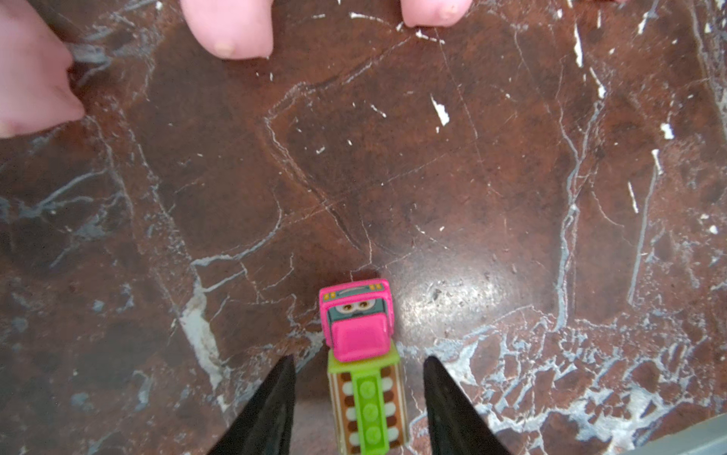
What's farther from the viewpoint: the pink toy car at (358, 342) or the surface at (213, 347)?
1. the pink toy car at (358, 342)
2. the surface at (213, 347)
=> 2
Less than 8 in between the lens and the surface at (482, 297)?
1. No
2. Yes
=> 2
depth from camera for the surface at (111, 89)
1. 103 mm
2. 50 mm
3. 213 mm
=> 1
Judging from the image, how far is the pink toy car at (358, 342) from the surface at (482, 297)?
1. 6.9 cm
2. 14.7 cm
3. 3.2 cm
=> 1
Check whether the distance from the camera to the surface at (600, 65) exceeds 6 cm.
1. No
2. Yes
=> 2
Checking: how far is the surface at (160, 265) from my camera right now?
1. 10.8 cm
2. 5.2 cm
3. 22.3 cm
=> 1
